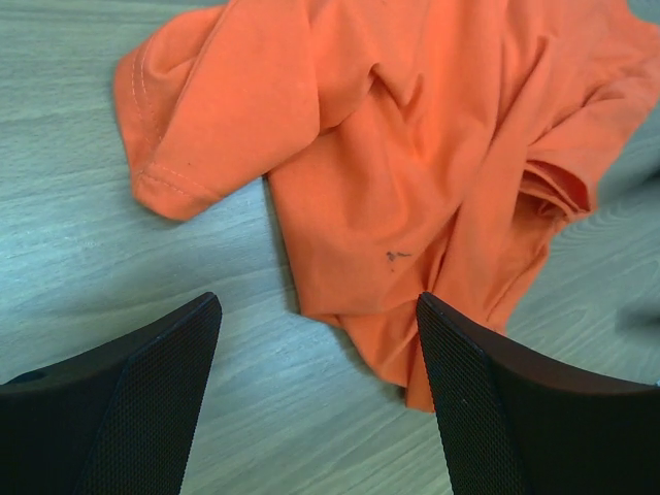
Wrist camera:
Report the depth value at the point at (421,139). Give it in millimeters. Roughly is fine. ~269 mm.
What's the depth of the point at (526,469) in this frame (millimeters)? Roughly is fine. ~68 mm.
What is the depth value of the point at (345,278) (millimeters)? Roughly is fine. ~216 mm.
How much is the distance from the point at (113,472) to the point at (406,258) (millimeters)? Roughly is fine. ~169 mm.
